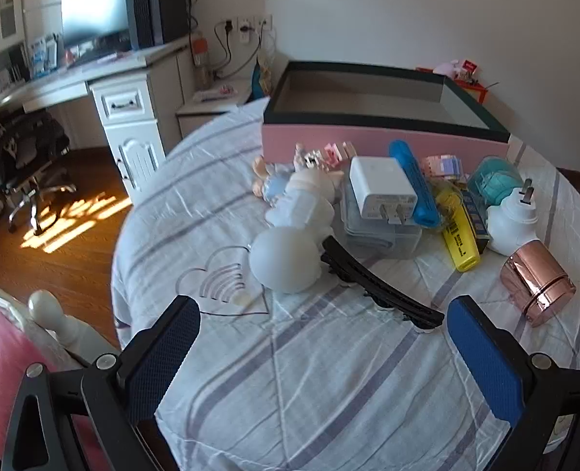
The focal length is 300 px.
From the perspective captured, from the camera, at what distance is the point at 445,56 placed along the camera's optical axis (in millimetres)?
1151

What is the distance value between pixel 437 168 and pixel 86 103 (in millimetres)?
2133

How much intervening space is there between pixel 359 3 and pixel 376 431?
1.51 m

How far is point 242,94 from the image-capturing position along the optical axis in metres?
1.21

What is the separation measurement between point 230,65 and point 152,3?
1.780 feet

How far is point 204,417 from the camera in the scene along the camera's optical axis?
14.4 cm

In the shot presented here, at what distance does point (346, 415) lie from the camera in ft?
0.47

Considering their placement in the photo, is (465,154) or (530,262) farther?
(465,154)

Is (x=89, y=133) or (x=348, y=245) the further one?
(x=89, y=133)

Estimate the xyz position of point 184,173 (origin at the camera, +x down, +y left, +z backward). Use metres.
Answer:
(-0.066, 0.117, -0.310)

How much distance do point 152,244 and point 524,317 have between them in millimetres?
307

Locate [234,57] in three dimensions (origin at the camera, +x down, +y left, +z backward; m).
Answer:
(-0.867, 0.297, -1.270)

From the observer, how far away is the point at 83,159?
1.75 meters

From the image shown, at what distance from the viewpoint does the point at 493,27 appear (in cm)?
97.4

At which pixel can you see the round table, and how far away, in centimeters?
(328, 402), 14.9 centimeters

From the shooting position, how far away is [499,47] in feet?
3.41

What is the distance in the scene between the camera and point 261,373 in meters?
0.16

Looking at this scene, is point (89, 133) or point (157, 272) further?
point (89, 133)
